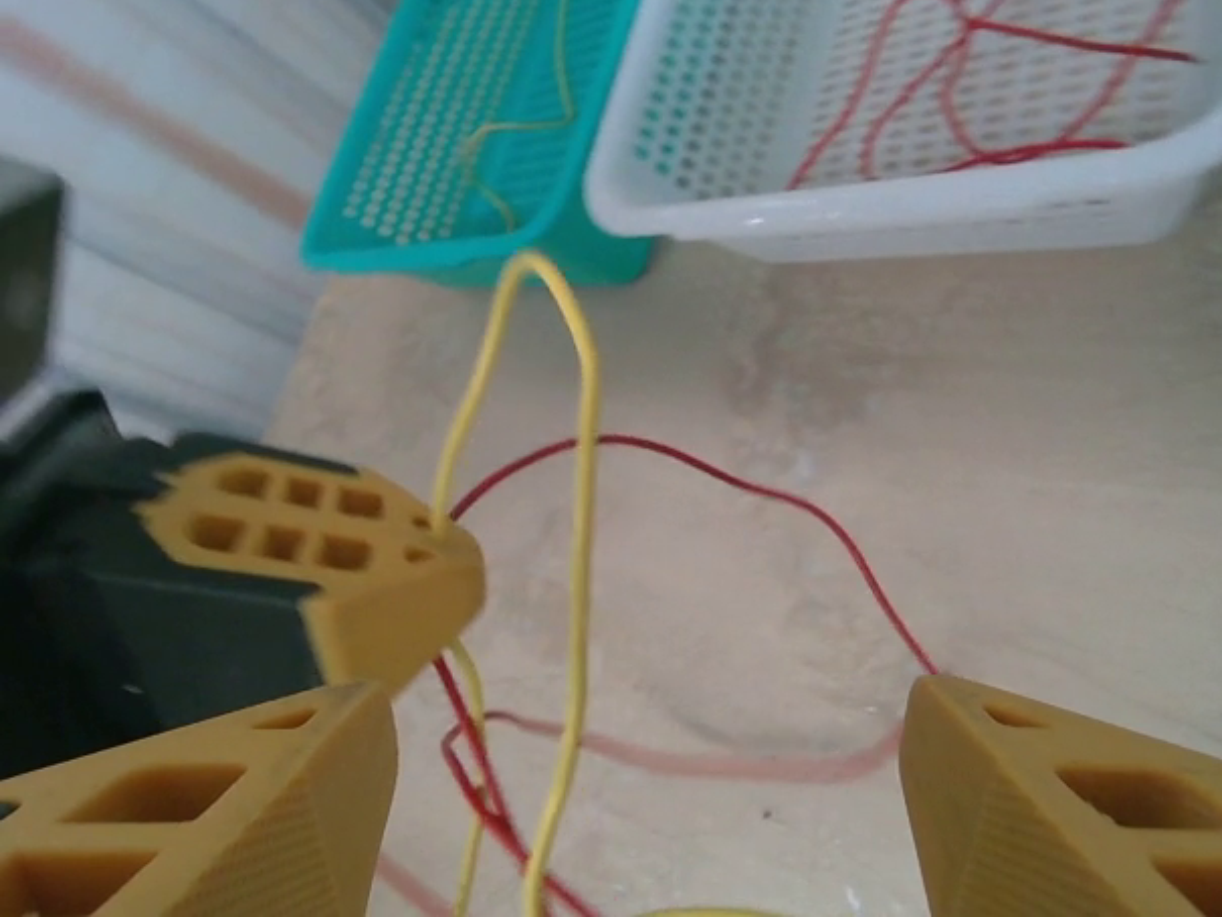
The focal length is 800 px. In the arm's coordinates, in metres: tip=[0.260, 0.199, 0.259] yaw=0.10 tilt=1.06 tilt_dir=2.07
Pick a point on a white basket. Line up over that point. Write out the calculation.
White basket: at (752, 37)
Where the gripper would land: (1062, 788)
Error right in the image ~ -0.064 m
Error up in the image ~ 0.368 m
Image right, in the arm's axes = (cos(yaw), sin(yaw)) = (cos(0.10), sin(0.10)) = (0.995, 0.100)
Image up, in the arm's axes = (-sin(yaw), cos(yaw)) = (-0.100, 0.995)
Move = error right * image right + error up * image up = -0.064 * (0.995, 0.100) + 0.368 * (-0.100, 0.995) = (-0.100, 0.360) m
Target = tip + move = (0.260, 0.199) + (-0.100, 0.360) = (0.160, 0.559) m
Length of the move = sqrt((-0.100)**2 + 0.360**2) = 0.374 m
Lined up before the move (within 0.02 m)? 0.374 >= 0.02, so no
